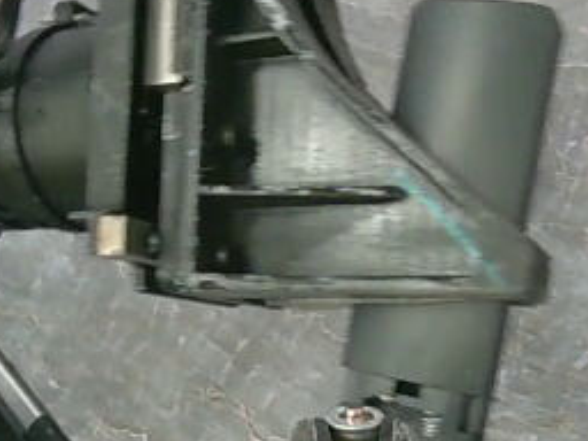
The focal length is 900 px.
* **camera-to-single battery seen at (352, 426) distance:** 14.2 centimeters.
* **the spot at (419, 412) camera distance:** 21.1 centimeters.
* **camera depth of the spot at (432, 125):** 22.0 centimeters.
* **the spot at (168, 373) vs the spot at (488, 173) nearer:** The spot at (488, 173).
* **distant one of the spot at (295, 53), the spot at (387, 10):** The spot at (387, 10).
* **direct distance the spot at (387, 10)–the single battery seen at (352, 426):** 34.3 centimeters.
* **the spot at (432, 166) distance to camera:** 21.0 centimeters.
